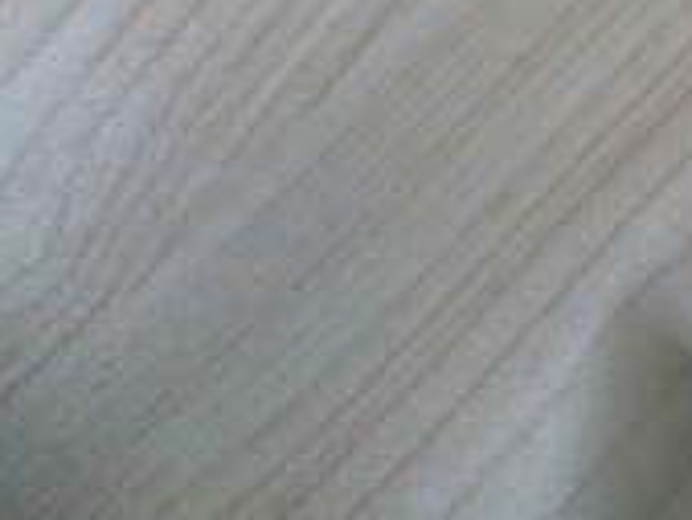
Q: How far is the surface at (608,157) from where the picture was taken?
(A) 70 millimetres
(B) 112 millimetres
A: B
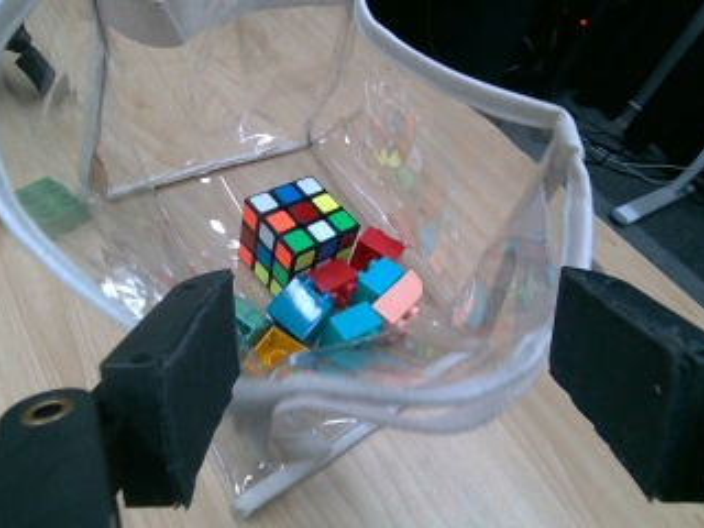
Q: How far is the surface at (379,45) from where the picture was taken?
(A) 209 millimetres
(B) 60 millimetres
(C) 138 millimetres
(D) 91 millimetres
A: A
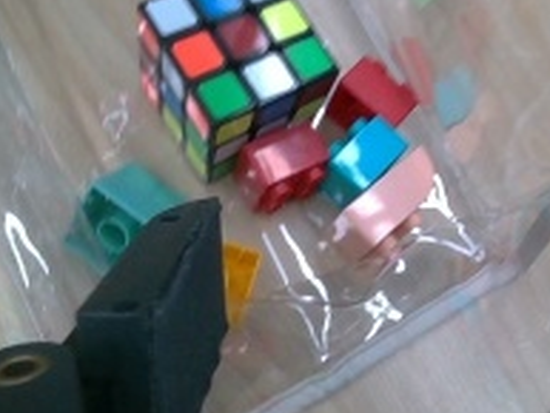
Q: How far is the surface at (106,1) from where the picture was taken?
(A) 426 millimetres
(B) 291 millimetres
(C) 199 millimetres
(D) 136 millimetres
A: B
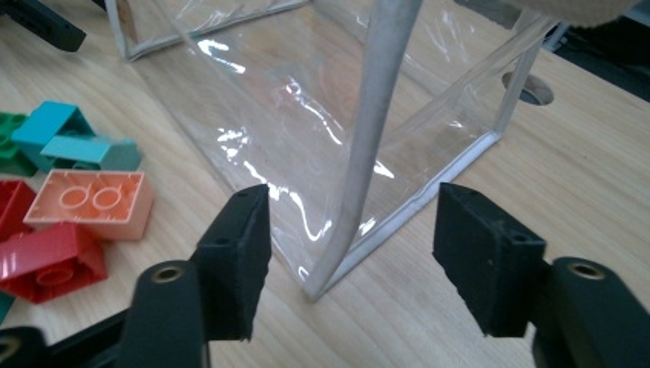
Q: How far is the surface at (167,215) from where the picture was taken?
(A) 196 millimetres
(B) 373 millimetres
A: A
